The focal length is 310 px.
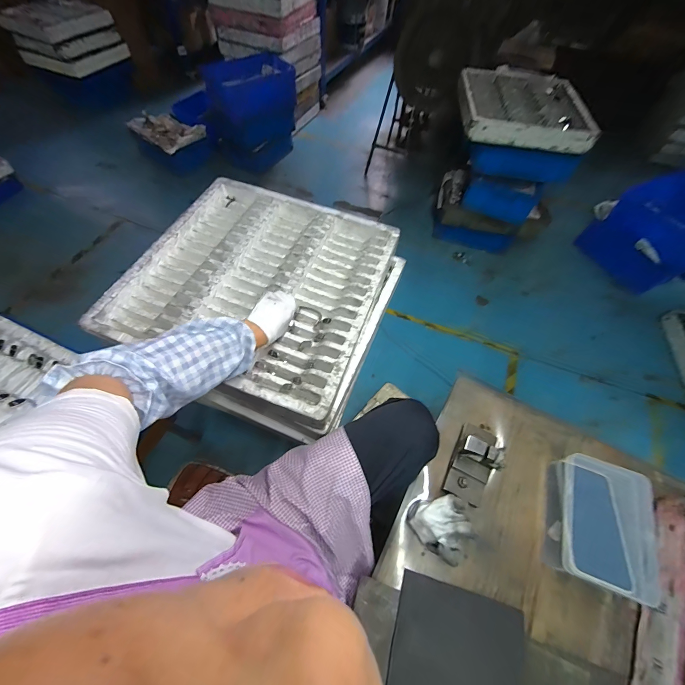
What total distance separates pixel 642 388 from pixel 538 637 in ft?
5.448

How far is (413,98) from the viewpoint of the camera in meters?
2.172

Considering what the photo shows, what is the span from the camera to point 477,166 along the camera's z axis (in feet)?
5.670

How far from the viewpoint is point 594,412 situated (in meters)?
1.584

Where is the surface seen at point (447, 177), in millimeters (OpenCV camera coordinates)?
(665, -1039, 1932)

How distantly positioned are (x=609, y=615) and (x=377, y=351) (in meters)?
1.215

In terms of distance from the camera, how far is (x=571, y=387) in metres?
1.612

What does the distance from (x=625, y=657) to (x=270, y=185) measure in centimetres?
284.5

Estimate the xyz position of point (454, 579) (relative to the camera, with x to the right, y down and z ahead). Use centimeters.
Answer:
(17.5, 36.7, 47.6)

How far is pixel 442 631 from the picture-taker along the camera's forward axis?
450 mm

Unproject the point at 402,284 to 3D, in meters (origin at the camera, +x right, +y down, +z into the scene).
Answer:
(0.344, -0.328, 1.744)

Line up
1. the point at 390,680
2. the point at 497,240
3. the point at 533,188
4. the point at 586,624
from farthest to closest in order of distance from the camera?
the point at 497,240 > the point at 533,188 > the point at 586,624 > the point at 390,680

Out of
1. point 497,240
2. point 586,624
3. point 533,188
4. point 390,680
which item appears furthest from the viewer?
point 497,240

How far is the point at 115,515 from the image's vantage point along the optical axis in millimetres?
175

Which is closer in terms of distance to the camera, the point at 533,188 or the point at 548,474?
the point at 548,474

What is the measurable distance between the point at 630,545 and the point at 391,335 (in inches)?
50.43

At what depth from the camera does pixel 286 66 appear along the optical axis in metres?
2.139

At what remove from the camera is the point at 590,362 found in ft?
5.293

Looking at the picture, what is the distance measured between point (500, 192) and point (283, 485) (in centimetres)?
194.6

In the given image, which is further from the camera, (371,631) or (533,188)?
(533,188)

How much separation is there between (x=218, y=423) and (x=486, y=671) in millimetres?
1144

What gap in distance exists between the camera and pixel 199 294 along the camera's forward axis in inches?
26.55

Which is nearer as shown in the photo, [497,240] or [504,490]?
[504,490]
